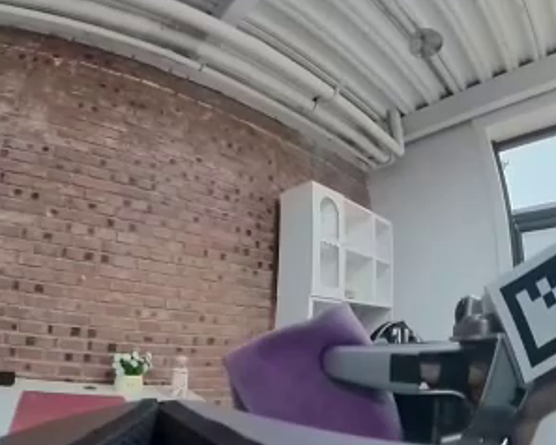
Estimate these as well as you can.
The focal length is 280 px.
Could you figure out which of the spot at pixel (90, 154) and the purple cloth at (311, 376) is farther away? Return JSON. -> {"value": "spot at pixel (90, 154)"}
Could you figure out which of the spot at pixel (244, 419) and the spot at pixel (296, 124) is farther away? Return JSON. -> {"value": "spot at pixel (296, 124)"}
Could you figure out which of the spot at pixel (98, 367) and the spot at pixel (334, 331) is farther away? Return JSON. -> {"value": "spot at pixel (98, 367)"}
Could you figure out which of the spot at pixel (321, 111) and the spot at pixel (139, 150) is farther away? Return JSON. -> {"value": "spot at pixel (321, 111)"}
